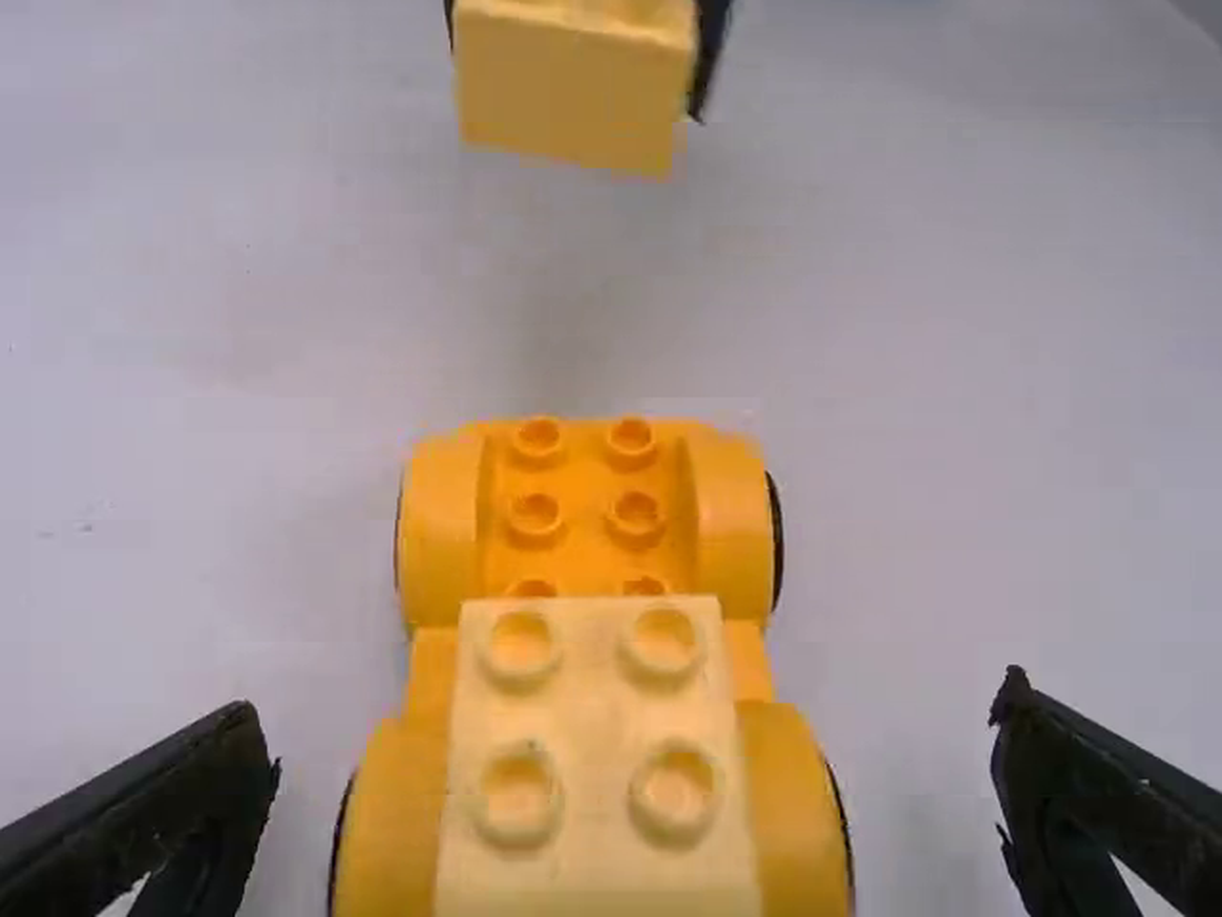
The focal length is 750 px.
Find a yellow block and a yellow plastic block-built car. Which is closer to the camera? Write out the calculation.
Yellow block: at (579, 81), depth ≈ 10.3 cm
Yellow plastic block-built car: at (592, 755), depth ≈ 8.1 cm
Comparison: 8.1 < 10.3
Answer: yellow plastic block-built car
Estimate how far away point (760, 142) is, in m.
0.255
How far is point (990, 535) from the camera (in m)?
0.152
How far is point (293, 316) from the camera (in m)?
0.184
